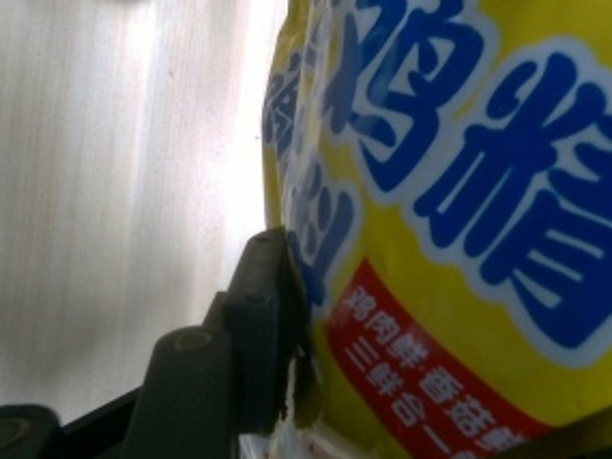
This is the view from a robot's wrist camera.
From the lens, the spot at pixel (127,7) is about 166 mm away.
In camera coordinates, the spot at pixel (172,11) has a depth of 183 mm.
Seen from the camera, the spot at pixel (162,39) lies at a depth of 180 mm.
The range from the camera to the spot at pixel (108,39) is 161 mm.
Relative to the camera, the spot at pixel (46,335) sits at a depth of 155 mm.
